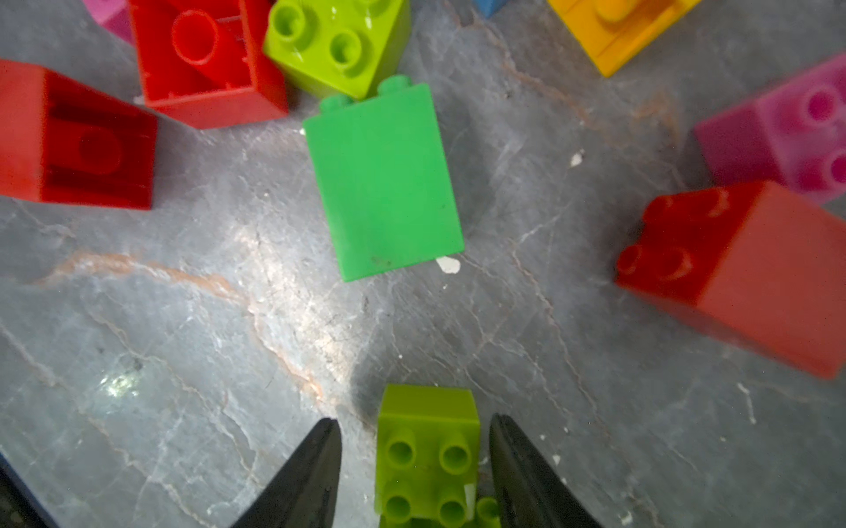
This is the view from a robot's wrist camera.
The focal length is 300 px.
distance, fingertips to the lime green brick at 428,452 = 0.3 inches
